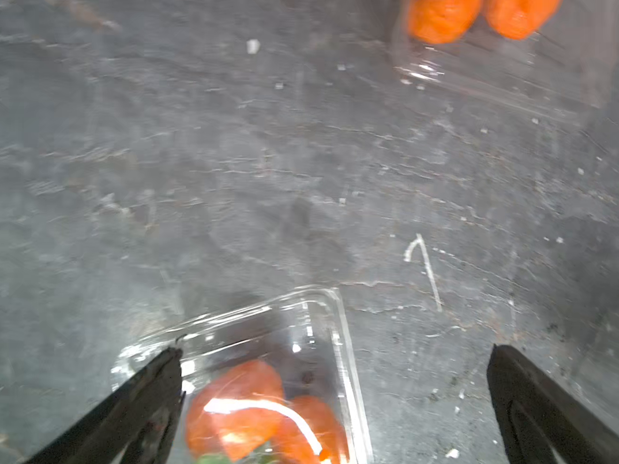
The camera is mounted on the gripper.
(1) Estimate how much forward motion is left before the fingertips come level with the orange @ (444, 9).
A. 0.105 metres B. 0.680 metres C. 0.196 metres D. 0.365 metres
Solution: C.
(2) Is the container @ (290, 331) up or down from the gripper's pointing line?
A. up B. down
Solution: B.
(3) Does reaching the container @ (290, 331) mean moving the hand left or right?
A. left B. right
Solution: A.
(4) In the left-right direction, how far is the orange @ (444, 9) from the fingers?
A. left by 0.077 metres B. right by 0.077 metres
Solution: B.
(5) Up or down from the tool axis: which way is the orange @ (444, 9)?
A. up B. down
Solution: A.
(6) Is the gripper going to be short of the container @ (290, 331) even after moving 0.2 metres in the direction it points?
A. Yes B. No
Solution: B.
